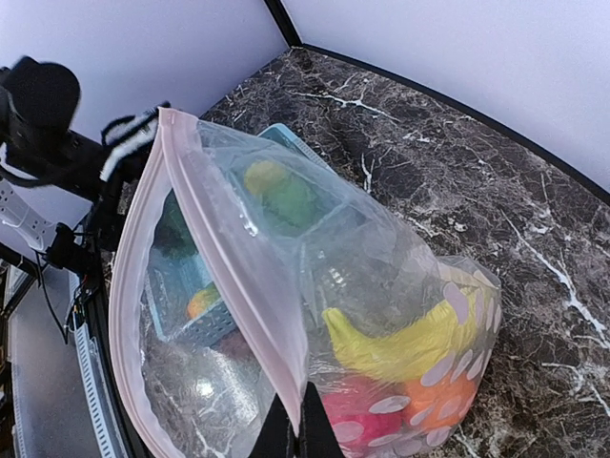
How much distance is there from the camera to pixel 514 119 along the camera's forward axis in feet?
1.318

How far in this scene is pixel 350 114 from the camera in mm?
551

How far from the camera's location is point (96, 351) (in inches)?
20.26

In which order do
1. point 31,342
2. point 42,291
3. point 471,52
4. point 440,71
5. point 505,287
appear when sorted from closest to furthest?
point 505,287
point 471,52
point 440,71
point 31,342
point 42,291

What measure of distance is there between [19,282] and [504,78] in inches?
54.30

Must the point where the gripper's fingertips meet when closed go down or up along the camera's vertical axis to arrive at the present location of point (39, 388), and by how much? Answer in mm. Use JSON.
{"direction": "down", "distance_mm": 324}

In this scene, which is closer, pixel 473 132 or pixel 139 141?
pixel 139 141

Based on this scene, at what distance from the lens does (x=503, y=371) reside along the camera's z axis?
271 millimetres

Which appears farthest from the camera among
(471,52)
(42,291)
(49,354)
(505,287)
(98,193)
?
(42,291)

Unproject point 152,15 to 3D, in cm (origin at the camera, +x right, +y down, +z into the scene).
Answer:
(-33.3, -49.7, 59.8)

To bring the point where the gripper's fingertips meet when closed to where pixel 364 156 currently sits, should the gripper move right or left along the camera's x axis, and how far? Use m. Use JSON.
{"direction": "right", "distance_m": 0.105}

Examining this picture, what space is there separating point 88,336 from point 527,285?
742 millimetres

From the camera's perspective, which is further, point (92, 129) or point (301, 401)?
point (92, 129)

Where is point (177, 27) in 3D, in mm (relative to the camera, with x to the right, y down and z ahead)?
(-285, -486, 647)

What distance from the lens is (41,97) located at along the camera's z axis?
0.570 ft

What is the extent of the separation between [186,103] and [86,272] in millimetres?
489

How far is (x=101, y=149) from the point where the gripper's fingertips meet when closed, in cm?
28.6

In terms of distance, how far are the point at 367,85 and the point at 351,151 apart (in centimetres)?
17.3

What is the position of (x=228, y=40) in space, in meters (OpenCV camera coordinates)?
(-0.175, -0.485, 0.732)

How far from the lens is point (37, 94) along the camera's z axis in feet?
0.561

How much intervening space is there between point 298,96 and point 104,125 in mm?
487

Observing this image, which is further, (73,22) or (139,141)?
(73,22)

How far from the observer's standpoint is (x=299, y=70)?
698mm

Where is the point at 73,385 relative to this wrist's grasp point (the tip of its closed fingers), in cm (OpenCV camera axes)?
(-44.8, 26.2, 40.6)

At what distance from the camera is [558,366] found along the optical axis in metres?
0.244

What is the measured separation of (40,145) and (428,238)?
16.41 inches

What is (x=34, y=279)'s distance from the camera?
78.4cm
